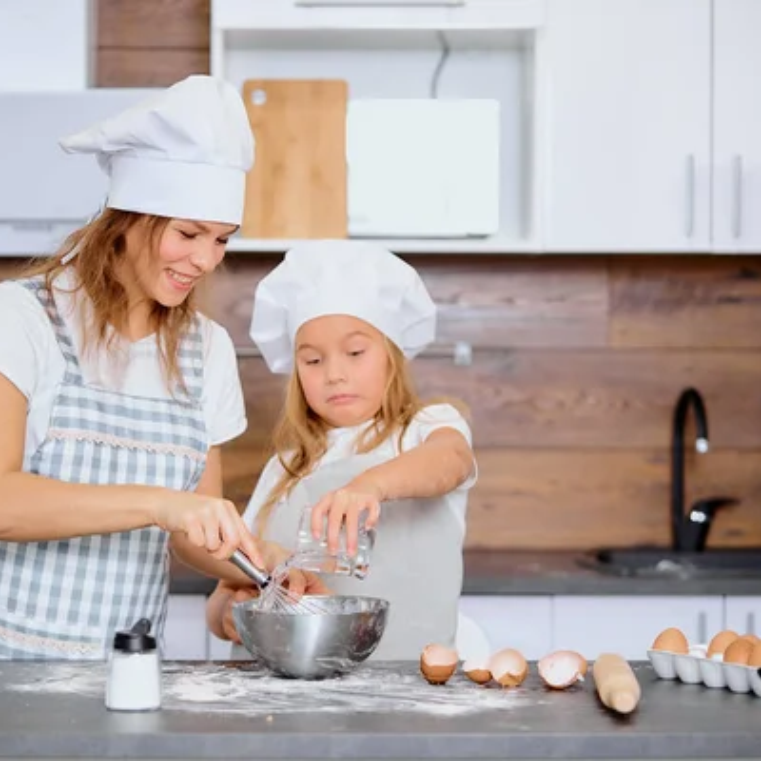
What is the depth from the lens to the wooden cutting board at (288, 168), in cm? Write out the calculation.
Edges: (294, 79), (294, 239)
Real span across the line of sight ≈ 32.2 cm
Span in pixels = 239 − 79 = 160 px
Focal length ≈ 1630 px
Distance = focal length × real span ÷ span in pixels = 1630 × 32.2 ÷ 160 = 328.0 cm
